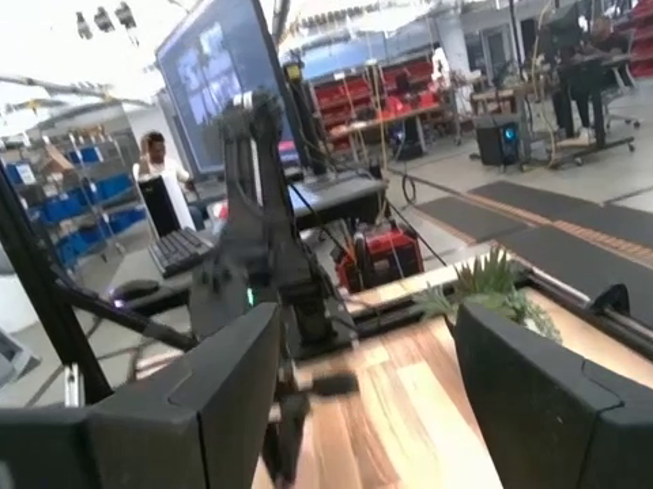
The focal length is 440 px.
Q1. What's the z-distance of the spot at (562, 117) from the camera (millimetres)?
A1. Roughly 4615 mm.

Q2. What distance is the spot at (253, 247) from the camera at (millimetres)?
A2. Roughly 502 mm.

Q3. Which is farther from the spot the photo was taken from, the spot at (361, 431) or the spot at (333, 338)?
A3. The spot at (333, 338).

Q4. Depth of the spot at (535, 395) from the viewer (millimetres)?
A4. Roughly 72 mm.

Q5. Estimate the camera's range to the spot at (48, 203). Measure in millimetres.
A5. Roughly 4837 mm.

